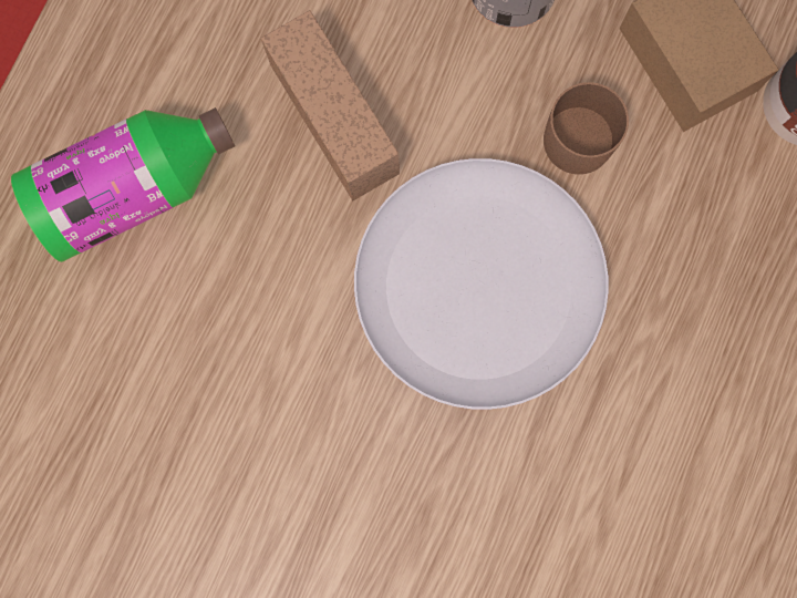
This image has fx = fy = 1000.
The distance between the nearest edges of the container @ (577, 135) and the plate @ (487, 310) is 1.7 cm.
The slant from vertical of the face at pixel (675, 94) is 0°.
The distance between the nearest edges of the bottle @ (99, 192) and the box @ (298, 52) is 5.1 cm.
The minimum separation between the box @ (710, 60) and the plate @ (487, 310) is 10.1 cm.
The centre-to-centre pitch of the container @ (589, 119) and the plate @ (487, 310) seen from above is 13.1 cm.
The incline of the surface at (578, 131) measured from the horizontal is 0°.
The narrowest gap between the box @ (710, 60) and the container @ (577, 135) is 4.3 cm.
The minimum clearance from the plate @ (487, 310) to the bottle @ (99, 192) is 10.8 cm.
